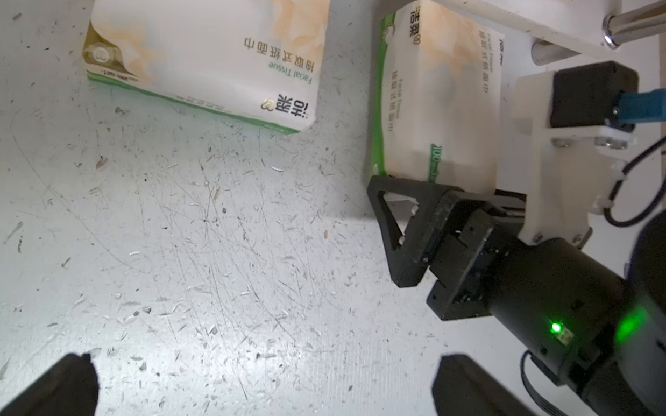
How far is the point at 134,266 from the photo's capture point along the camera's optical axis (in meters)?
0.213

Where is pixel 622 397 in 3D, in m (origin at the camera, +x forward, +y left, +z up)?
(0.190, -0.121, -0.075)

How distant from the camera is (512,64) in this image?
407 millimetres

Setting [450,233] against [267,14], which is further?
[450,233]

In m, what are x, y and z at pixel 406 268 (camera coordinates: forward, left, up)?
(0.249, -0.044, -0.035)

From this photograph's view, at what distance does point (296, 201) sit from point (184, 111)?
0.339ft

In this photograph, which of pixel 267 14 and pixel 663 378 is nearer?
pixel 663 378

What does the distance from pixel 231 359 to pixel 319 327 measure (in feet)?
0.235

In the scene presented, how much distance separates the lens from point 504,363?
410mm

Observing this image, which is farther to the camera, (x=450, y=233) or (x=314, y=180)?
(x=314, y=180)

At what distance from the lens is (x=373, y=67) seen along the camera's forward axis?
310 mm

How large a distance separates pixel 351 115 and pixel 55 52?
0.215 meters

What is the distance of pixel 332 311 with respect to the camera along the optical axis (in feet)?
0.973

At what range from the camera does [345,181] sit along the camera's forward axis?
299mm

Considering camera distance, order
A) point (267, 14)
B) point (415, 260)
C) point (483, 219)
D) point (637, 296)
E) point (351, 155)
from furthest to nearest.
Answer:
1. point (351, 155)
2. point (415, 260)
3. point (483, 219)
4. point (267, 14)
5. point (637, 296)

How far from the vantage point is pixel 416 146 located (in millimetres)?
262

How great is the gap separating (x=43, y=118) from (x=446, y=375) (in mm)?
228

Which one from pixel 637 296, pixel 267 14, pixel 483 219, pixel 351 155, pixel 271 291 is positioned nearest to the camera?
pixel 637 296

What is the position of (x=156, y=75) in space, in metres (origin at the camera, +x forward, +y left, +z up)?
(0.171, 0.093, 0.065)

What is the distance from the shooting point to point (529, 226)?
8.90 inches

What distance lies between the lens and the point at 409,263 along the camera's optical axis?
24.8 cm

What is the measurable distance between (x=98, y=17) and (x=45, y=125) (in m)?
0.075

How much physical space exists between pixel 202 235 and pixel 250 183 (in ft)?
0.159
